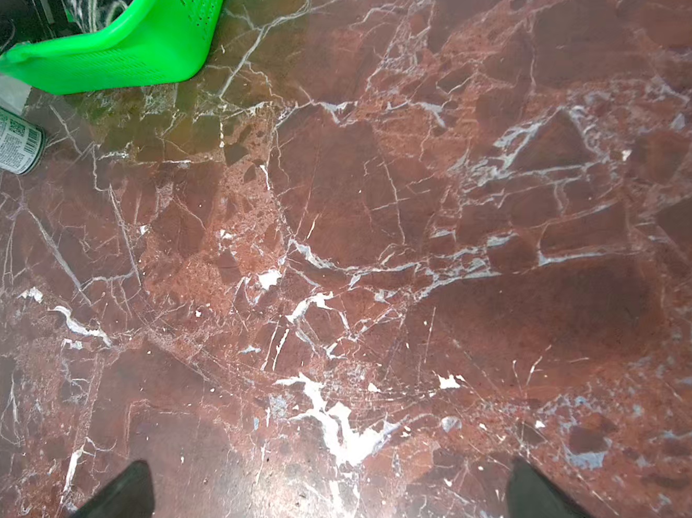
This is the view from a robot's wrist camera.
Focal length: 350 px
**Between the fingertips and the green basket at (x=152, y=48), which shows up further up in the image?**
the green basket at (x=152, y=48)

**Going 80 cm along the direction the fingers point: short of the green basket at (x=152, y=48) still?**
no

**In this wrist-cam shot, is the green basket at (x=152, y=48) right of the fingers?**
no

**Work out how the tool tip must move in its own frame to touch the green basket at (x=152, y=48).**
left: 17.5 cm, up: 12.1 cm and forward: 33.8 cm

